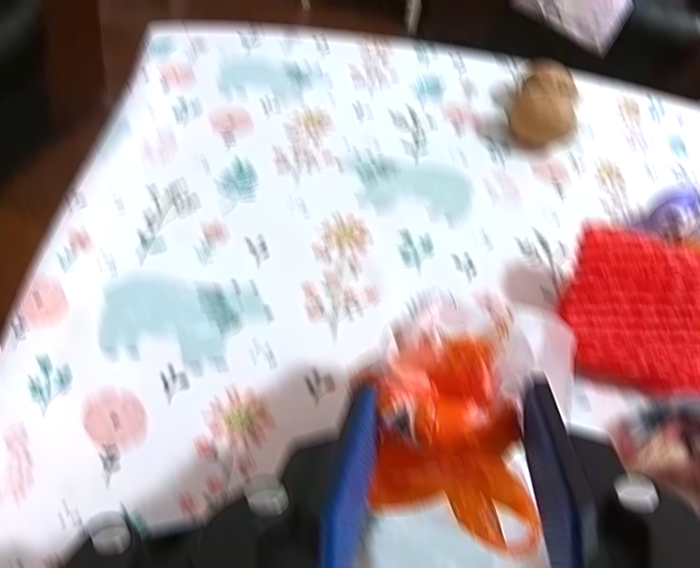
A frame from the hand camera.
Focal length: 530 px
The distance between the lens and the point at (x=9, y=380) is 16.0 cm.
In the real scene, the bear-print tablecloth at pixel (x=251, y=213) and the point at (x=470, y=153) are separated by 12.2 cm, point to point.
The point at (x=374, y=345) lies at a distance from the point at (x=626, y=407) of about 10.1 cm.
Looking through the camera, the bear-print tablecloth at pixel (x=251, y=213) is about 23.1 cm away.
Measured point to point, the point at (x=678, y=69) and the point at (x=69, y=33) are 147.1 cm apart.
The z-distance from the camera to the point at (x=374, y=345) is 19.5 cm.
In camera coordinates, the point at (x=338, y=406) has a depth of 17.8 cm.
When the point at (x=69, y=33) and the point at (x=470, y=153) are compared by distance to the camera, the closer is the point at (x=470, y=153).
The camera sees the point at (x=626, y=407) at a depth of 18.4 cm.
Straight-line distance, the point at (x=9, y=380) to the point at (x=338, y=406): 12.0 cm.
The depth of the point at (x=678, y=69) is 115.3 cm.
